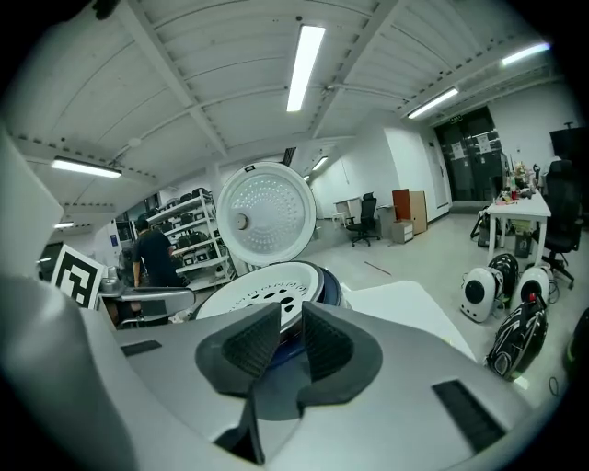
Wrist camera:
From this vantage point, how far off is the spot at (x=199, y=234)? I need it in metres. Reply in plain English. -> The spot at (x=199, y=234) appears at a camera distance of 2.49 m.
Let me know the depth of the spot at (x=206, y=252). I need it in metres. Reply in plain English. -> The camera sees the spot at (x=206, y=252) at a depth of 2.56 m.
Which of these two is further from the camera: the spot located at (x=268, y=216), the spot at (x=307, y=168)? Reply in plain English. -> Depth comparison of the spot located at (x=268, y=216) and the spot at (x=307, y=168): the farther is the spot at (x=307, y=168).
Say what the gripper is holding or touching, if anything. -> It doesn't appear to be holding anything
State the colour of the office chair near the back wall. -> Black
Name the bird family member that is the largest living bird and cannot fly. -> The ostrich
Tell me the distance from the viewpoint to the spot at (x=339, y=173). I need it in metres. Reply in plain English. -> The spot at (x=339, y=173) sits 4.23 m from the camera.
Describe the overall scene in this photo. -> A wide fisheye view shows a bright indoor workspace with a pale ceiling and long strip lights. A person in dark clothing stands near shelves on the left, while a white table and various equipment are on the right. Dark gripper jaws are in the foreground, with round, white, perforated items just beyond them.
